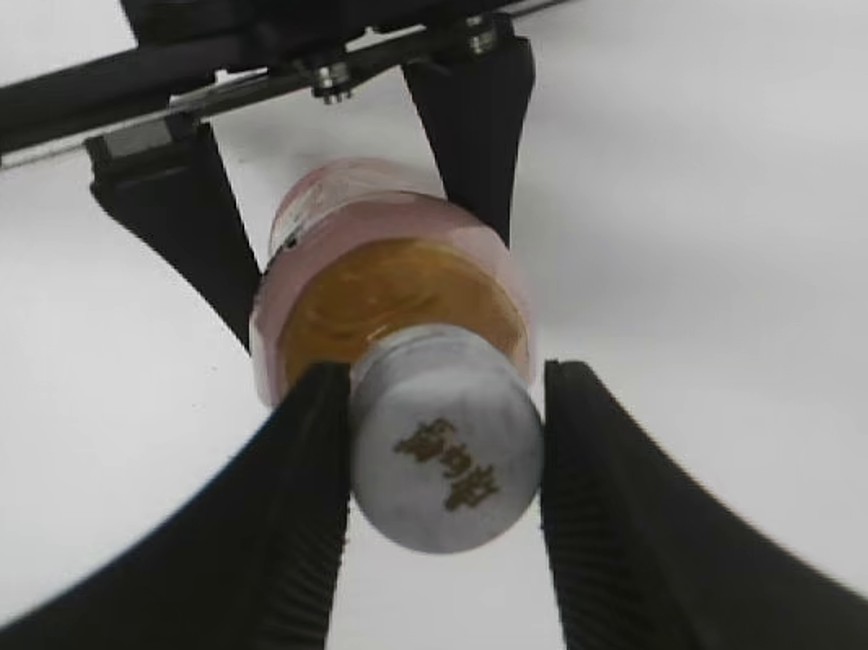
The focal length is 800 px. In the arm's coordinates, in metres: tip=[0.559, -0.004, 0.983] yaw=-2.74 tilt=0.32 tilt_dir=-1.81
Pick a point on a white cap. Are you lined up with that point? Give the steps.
White cap: pixel (447, 456)
Going straight down, the gripper lands at: (449, 423)
Error right in the picture ≈ -0.002 m
Error up in the picture ≈ 0.000 m
Picture right, in the arm's axes = (cos(yaw), sin(yaw)) = (cos(-2.74), sin(-2.74)) = (-0.920, -0.391)
Picture up, in the arm's axes = (-sin(yaw), cos(yaw)) = (0.391, -0.920)
Move = error right × picture right + error up × picture up = -0.002 × (-0.920, -0.391) + 0.000 × (0.391, -0.920) = (0.002, 0.001) m
Goal = tip + move = (0.559, -0.004) + (0.002, 0.001) = (0.561, -0.003) m
Length of the move = √(0.002² + 0.001²) = 0.002 m
Lined up (within 0.02 m)? 0.002 < 0.02, so yes
